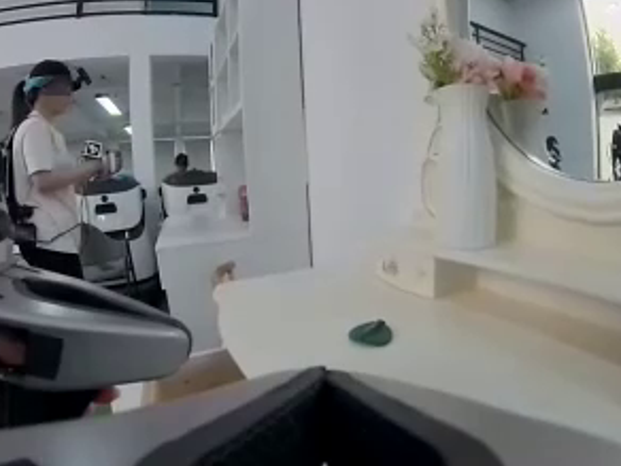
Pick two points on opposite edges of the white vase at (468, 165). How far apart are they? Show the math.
Actual size ≈ 8.0 cm
Edges: (439, 165), (494, 165)
Size in the image = 494 - 439 = 55 px
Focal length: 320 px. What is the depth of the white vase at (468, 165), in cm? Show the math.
Distance = focal length × actual size / size in the image = 320 × 8.0 / 55 = 46.5 cm
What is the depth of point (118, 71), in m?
2.916
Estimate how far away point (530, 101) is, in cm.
44.2
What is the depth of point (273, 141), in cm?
121.0
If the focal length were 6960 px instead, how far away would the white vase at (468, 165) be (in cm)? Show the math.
Distance = focal length × actual size / size in the image = 6960 × 8.0 / 55 = 1012.4 cm
